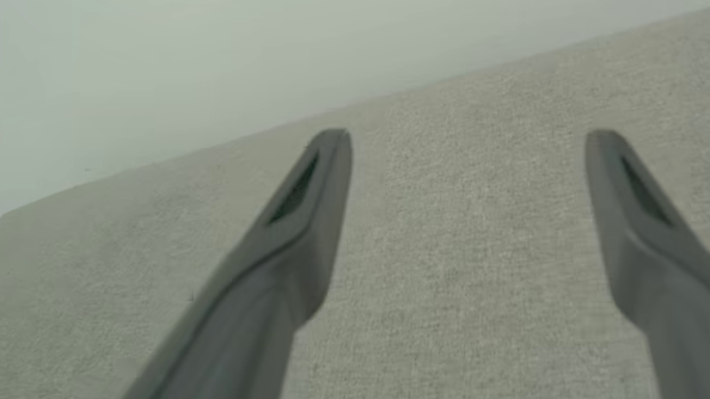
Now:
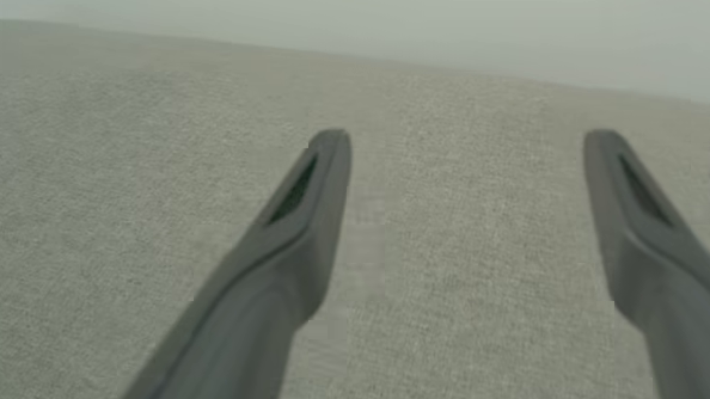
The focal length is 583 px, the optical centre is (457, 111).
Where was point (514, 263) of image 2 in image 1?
[504, 237]
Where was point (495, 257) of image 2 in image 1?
[486, 238]
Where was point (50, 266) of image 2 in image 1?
[120, 389]
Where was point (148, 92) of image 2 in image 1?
[169, 211]
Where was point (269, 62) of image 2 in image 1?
[264, 143]
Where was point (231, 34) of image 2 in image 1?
[241, 130]
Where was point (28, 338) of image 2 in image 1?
out of view
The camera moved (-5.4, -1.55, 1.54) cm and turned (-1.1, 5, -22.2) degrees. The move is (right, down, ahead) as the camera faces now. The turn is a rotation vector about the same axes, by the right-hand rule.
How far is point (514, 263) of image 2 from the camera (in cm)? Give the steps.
Same point in image 1: (504, 237)
Lens distortion: small
With the camera's turn undone = (504, 237) rotated by (1.1, -5, 22.2) degrees = (405, 224)
Shift in x = 405 - 514 = -109 px
Pixels from centre = 405 - 457 = -52 px
Depth = (focal length · move right - pixels from centre · move ahead) / shift = (583 · (-5.4) - (-52) · 1.54) / (-109) = (-3148.2 - (-80.08)) / (-109) = -3068.12 / (-109) = 28.1 cm
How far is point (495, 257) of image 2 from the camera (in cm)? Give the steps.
Same point in image 1: (486, 238)
Lens distortion: small
With the camera's turn undone = (486, 238) rotated by (1.1, -5, 22.2) degrees = (388, 219)
Shift in x = 388 - 495 = -107 px
Pixels from centre = 388 - 457 = -69 px
Depth = (focal length · move right - pixels from centre · move ahead) / shift = (583 · (-5.4) - (-69) · 1.54) / (-107) = (-3148.2 - (-106.26)) / (-107) = -3041.94 / (-107) = 28.4 cm
